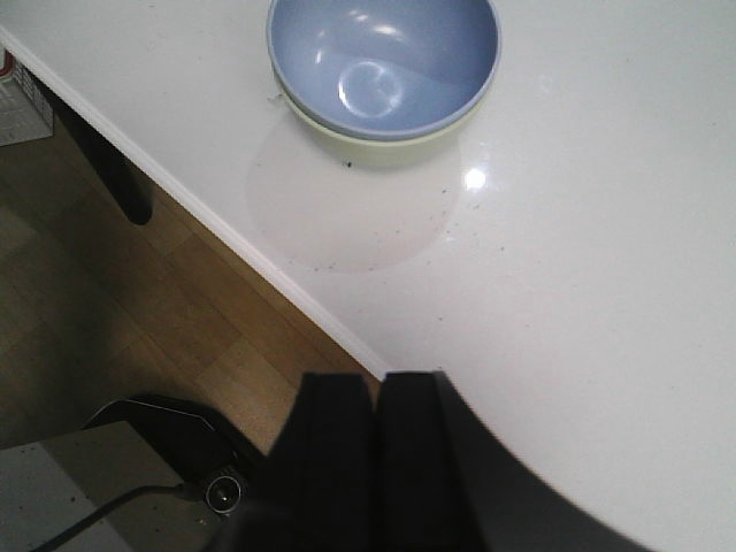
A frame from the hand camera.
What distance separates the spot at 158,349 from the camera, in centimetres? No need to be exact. Maybe 116 cm.
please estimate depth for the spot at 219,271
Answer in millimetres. 1216 mm.
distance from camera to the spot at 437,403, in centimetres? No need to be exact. The camera is 10 cm from the spot at 437,403.
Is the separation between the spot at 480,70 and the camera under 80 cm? Yes.
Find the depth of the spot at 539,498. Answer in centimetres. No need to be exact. 8 cm.
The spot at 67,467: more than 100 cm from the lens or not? No.
